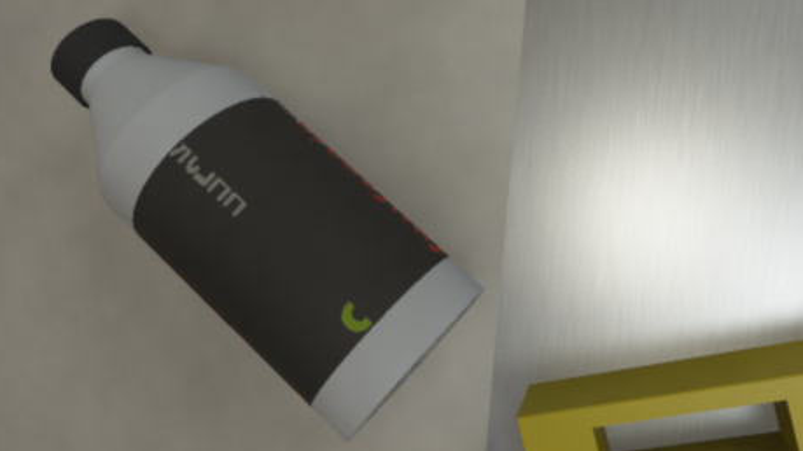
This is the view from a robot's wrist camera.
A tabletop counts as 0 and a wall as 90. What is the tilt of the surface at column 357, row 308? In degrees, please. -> 23 degrees
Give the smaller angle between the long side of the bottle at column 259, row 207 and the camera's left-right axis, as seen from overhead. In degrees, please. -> 40 degrees
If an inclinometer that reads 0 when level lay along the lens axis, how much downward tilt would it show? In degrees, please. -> 71 degrees
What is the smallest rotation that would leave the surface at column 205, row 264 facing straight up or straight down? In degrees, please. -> 19 degrees
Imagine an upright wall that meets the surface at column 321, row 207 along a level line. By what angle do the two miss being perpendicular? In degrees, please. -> 49 degrees
